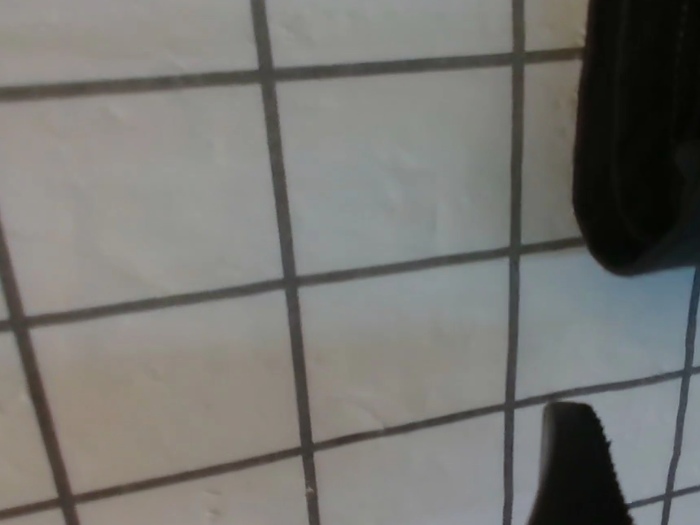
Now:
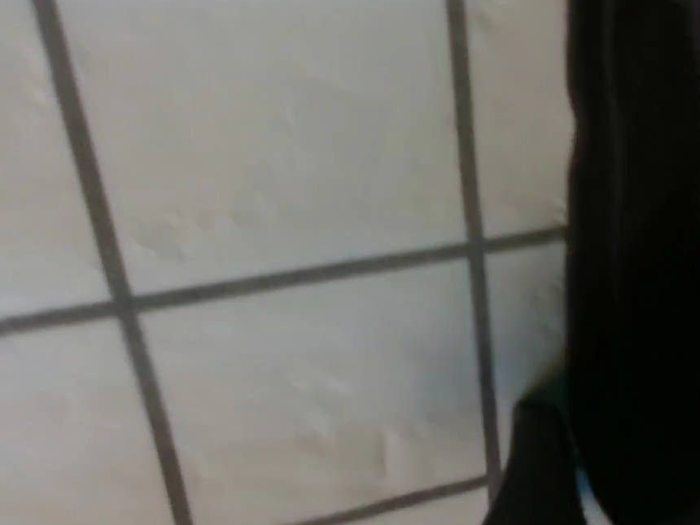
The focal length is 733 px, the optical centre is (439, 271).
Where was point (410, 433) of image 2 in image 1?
[472, 205]
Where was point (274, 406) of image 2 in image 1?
[379, 171]
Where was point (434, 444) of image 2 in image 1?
[488, 217]
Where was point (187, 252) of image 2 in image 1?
[330, 41]
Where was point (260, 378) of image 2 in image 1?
[371, 147]
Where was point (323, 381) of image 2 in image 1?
[414, 155]
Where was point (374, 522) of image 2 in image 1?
[440, 275]
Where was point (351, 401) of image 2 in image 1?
[432, 174]
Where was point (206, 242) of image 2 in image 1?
[344, 34]
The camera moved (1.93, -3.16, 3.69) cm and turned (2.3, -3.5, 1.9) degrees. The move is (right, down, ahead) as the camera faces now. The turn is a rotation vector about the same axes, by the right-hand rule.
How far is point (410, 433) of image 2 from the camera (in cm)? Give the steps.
Same point in image 1: (472, 205)
Lens distortion: small
With the camera's turn undone = (472, 205) rotated by (-2.3, 3.5, -1.9) degrees = (515, 233)
Parallax in y = 233 - 433 = -200 px
Pixels from centre = 233 - 271 = -38 px
Depth = (focal length * move down - pixels from centre * move ahead) / parallax = (733 * (-3.16) - (-38) * 3.69) / (-200) = (-2316.28 - (-140.22)) / (-200) = -2176.06 / (-200) = 10.9 cm
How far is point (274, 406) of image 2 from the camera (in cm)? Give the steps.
Same point in image 1: (379, 171)
Lens distortion: small
With the camera's turn undone = (379, 171) rotated by (-2.3, 3.5, -1.9) degrees = (421, 202)
Parallax in y = 202 - 406 = -204 px
Pixels from centre = 202 - 271 = -69 px
Depth = (focal length * move down - pixels from centre * move ahead) / parallax = (733 * (-3.16) - (-69) * 3.69) / (-204) = (-2316.28 - (-254.61)) / (-204) = -2061.67 / (-204) = 10.1 cm
